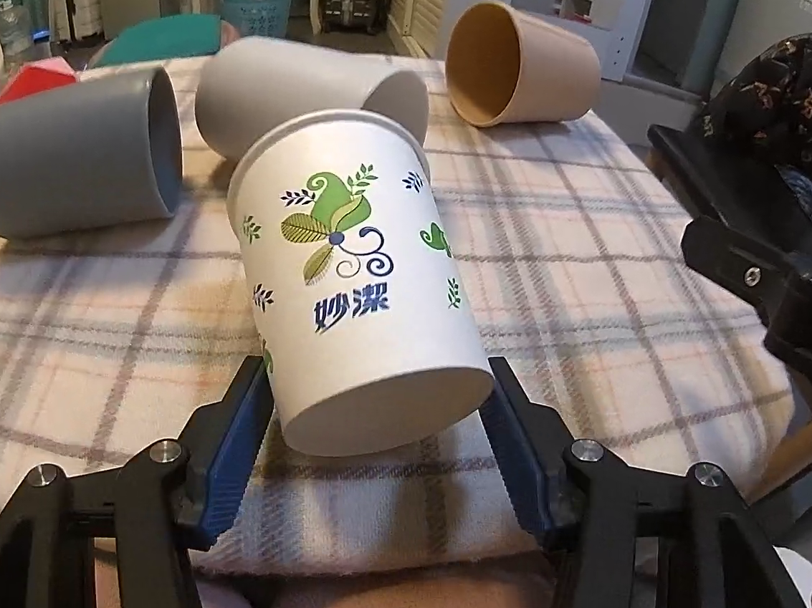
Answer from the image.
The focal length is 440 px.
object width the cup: 2.0 inches
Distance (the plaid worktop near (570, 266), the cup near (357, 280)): 5.4 inches
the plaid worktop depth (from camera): 7.5 inches
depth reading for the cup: 3.7 inches
